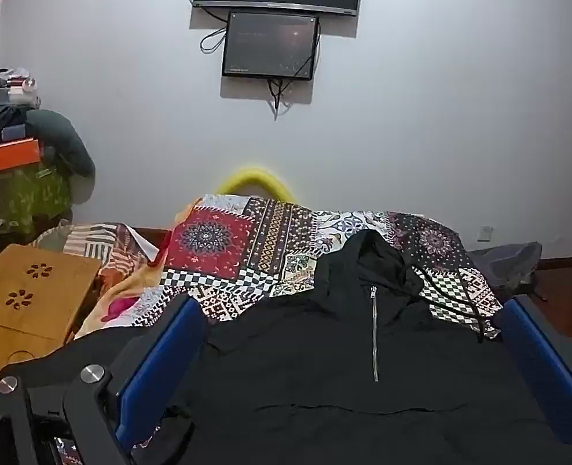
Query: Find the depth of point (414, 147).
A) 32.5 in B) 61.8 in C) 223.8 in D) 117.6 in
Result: B
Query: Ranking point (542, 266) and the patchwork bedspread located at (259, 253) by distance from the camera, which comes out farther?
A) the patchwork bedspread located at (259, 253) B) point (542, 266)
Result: B
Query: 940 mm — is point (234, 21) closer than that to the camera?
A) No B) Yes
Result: A
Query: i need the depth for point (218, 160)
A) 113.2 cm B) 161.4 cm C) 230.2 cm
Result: B
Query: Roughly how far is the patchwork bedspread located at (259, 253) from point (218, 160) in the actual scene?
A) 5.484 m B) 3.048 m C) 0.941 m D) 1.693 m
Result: C
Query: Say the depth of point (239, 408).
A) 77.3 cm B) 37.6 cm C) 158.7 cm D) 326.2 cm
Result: B
